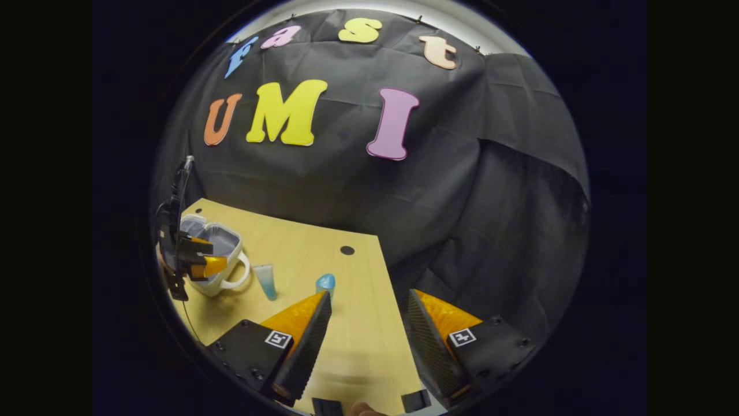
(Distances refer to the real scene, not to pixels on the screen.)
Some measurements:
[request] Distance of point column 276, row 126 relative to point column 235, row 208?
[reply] ~47.9 centimeters.
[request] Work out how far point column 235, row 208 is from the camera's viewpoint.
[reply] ~70.1 centimeters.
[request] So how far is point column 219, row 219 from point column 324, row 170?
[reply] ~53.6 centimeters.
